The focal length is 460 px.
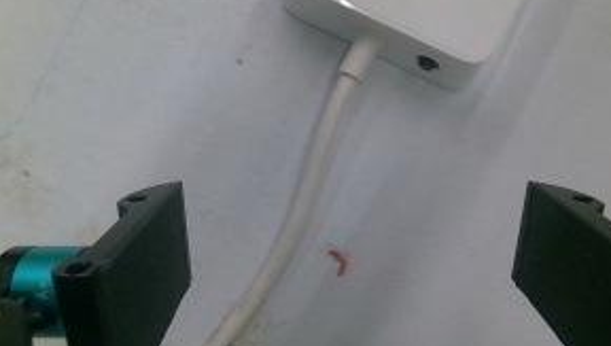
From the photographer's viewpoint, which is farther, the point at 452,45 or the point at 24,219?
the point at 24,219

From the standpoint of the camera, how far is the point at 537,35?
0.626ft

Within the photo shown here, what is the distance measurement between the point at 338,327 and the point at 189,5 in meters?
0.15

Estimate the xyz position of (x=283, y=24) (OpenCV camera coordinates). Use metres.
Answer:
(-0.009, -0.063, 0.202)

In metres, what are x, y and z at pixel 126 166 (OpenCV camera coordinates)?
(-0.077, -0.002, 0.200)

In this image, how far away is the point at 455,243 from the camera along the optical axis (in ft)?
0.60

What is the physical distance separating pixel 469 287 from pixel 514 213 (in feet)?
0.11

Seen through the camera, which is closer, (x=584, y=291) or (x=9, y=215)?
(x=584, y=291)

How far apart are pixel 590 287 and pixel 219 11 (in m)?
0.18

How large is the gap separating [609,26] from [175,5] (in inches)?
7.17

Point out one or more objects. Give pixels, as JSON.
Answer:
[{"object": "cable", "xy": [287, 238]}]

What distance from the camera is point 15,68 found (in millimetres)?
210

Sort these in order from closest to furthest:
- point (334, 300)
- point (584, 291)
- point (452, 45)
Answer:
point (584, 291) < point (452, 45) < point (334, 300)

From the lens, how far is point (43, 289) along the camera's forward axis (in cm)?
7.8

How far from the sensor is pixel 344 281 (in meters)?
0.18

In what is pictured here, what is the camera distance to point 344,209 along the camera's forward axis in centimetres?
18.8

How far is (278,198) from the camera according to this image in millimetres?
191

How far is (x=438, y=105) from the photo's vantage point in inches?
7.50
